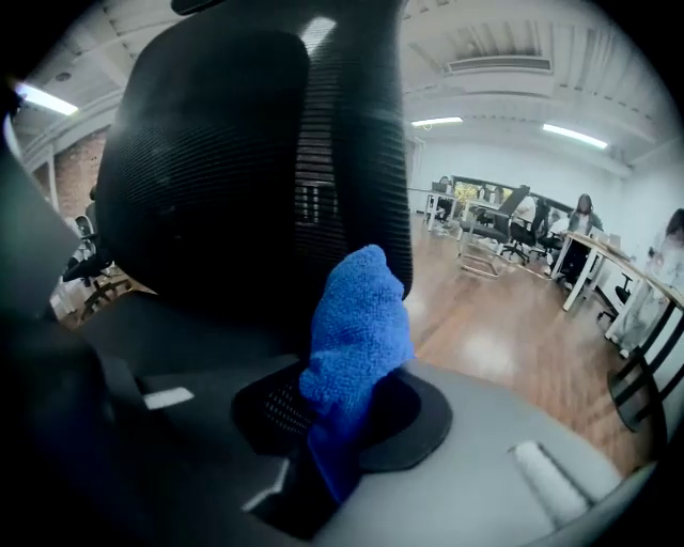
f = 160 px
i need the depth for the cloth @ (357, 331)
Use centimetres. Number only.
7.8
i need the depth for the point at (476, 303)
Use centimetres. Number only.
107.9
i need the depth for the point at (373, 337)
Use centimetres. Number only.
7.7
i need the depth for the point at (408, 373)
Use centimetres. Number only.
6.7
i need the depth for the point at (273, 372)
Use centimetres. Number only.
6.5
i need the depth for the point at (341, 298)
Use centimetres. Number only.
8.6
